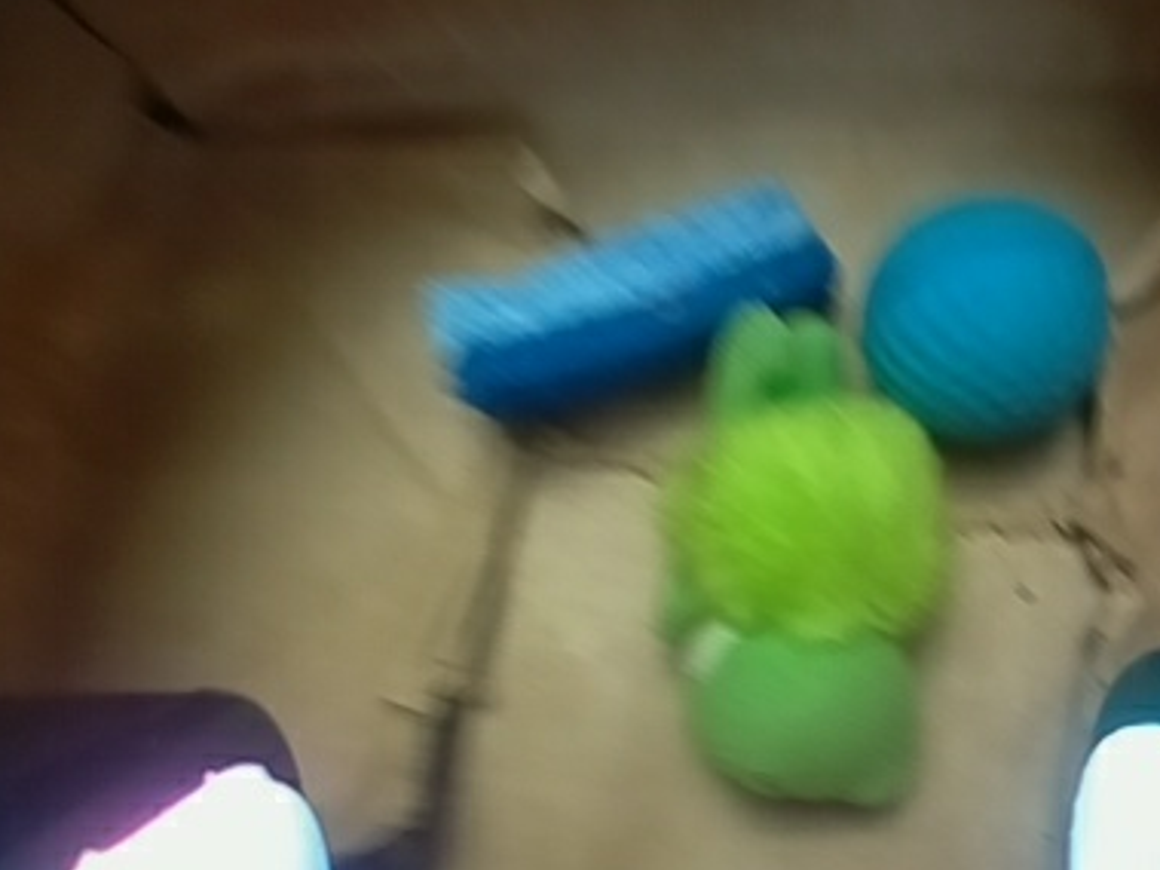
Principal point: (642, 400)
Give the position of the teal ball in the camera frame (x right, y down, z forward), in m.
0.051, -0.012, 0.150
